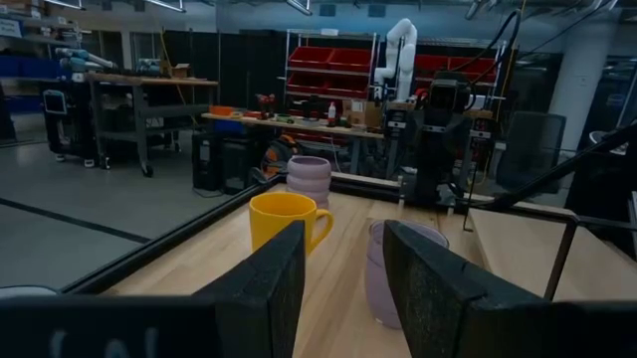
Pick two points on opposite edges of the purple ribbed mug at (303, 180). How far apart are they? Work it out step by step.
Physical size ~ 8.4 cm
Endpoints: (286, 179), (329, 183)
Apparent size = sqrt((329 - 286)**2 + (183 - 179)**2) = 43 px
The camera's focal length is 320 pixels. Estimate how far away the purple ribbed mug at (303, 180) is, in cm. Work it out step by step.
Distance from the camera = focal length * physical size / apparent size = 320 * 8.4 / 43 = 62.5 cm
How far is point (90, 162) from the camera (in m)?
3.775
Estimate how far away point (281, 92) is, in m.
4.020
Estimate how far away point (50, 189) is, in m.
2.964
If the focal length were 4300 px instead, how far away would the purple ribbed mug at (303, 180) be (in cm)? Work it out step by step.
Distance from the camera = focal length * physical size / apparent size = 4300 * 8.4 / 43 = 840.0 cm
